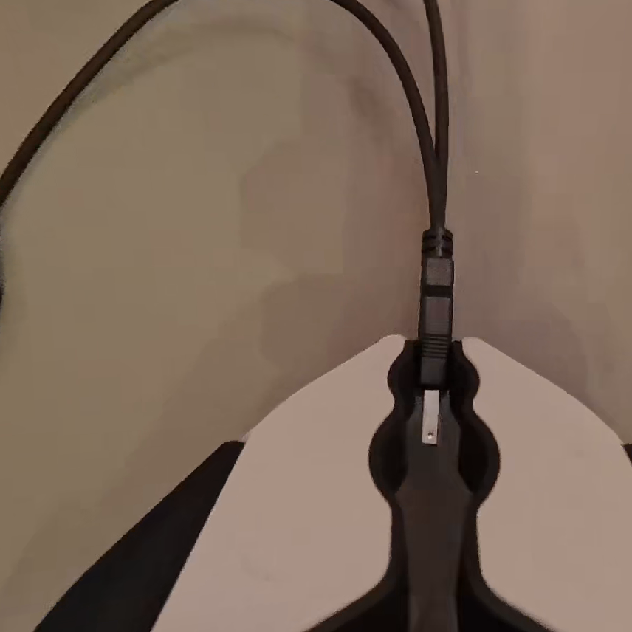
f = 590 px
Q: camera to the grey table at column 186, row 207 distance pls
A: Approximately 190 millimeters.
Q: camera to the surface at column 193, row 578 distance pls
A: Approximately 74 millimeters.
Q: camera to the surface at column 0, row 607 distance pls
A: Approximately 174 millimeters.
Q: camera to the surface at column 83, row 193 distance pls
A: Approximately 201 millimeters.
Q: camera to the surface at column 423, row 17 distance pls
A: Approximately 184 millimeters.
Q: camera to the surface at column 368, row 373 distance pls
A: Approximately 112 millimeters.
